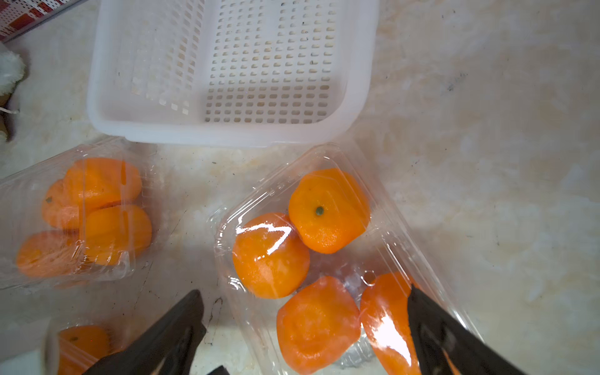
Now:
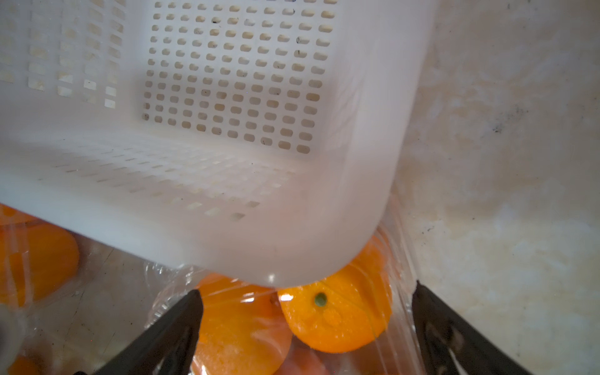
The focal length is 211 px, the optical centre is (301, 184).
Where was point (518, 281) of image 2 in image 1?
[486, 187]
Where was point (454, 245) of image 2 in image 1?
[436, 169]
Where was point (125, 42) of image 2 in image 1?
[194, 73]
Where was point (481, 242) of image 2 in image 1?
[454, 164]
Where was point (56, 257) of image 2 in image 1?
[140, 226]
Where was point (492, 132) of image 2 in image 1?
[447, 91]
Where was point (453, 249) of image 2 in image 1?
[435, 172]
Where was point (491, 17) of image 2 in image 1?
[433, 24]
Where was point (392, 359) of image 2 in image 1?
[404, 266]
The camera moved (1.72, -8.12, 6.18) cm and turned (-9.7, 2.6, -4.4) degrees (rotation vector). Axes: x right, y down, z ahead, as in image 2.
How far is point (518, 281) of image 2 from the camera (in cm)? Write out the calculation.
Same point in image 1: (486, 187)
Lens distortion: small, but non-square pixels can throw off triangulation
Depth by eye ≈ 14.5 cm
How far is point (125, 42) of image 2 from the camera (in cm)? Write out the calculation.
Same point in image 1: (194, 73)
Lens distortion: small, but non-square pixels can throw off triangulation
Depth by eye ≈ 20.2 cm
